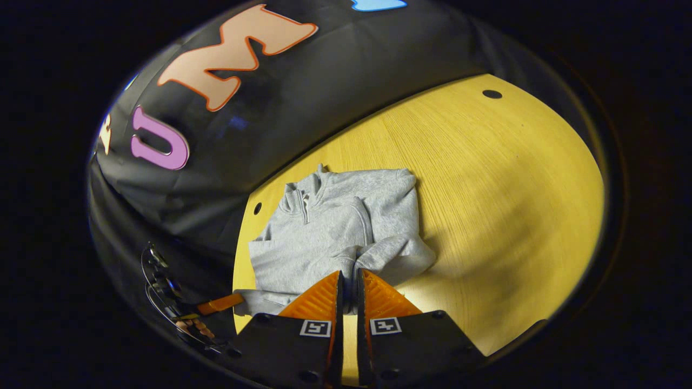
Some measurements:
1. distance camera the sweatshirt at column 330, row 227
30.7 cm
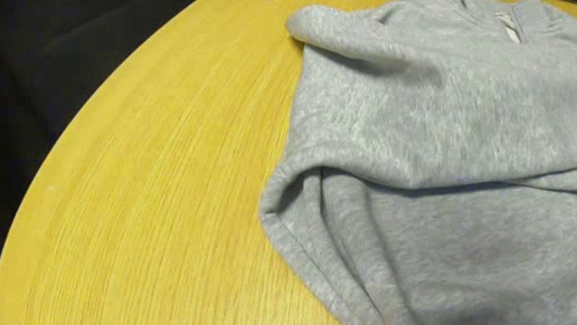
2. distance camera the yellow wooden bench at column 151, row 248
20.4 cm
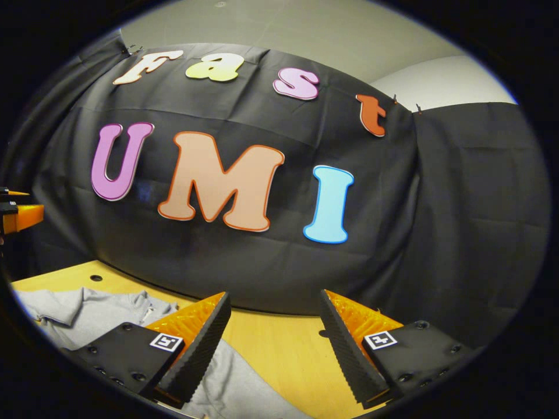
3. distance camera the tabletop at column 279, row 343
41.6 cm
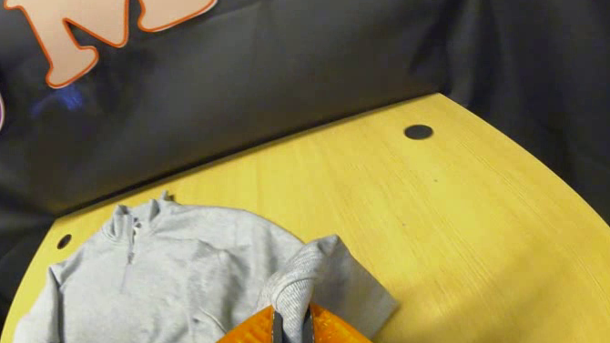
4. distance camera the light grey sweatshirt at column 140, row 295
32.2 cm
